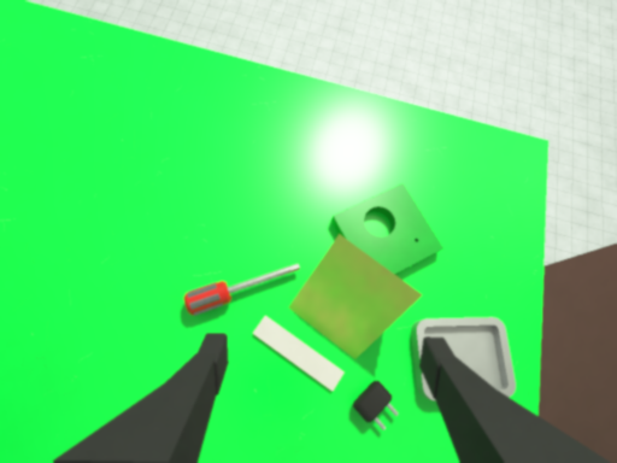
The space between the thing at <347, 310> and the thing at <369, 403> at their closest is 0.029 m.
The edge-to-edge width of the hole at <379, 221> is 0.038 m.
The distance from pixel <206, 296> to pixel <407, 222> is 0.242 m.
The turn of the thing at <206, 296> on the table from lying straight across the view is 21 degrees.
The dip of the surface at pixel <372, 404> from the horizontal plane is 0 degrees.
